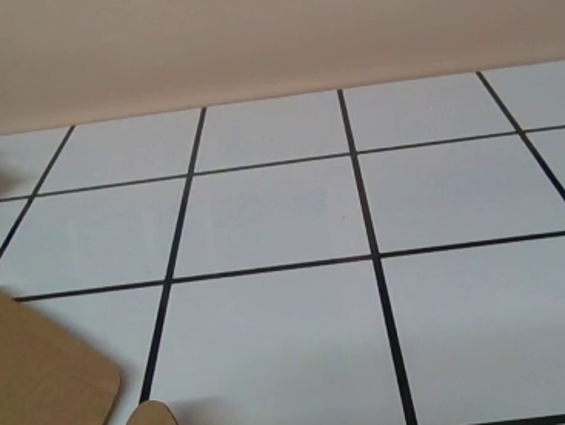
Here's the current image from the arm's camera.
In terms of depth, which comes first from the camera: the spot at pixel (345, 77) or the spot at pixel (46, 354)? Tell me briefly.
It looks like the spot at pixel (46, 354) is nearer.

In terms of depth, which comes first from the camera: the spot at pixel (476, 330) or the spot at pixel (200, 177)? Tell me briefly.
It looks like the spot at pixel (476, 330) is nearer.

In terms of depth, which comes first from the camera: the spot at pixel (344, 348) or the spot at pixel (370, 40)? Tell me briefly.
It looks like the spot at pixel (344, 348) is nearer.

depth of the spot at pixel (302, 43)
(Unit: cm) Tell me briefly.
The depth is 46.9 cm.

How far is the spot at pixel (344, 348) located from the spot at pixel (476, 330), in cm? Tell me briefly.
Just about 5.3 cm.

How much distance lies between the spot at pixel (46, 354) and the spot at pixel (200, 177), point to point, in cm? Tell me briefly.
My estimate is 14.7 cm.

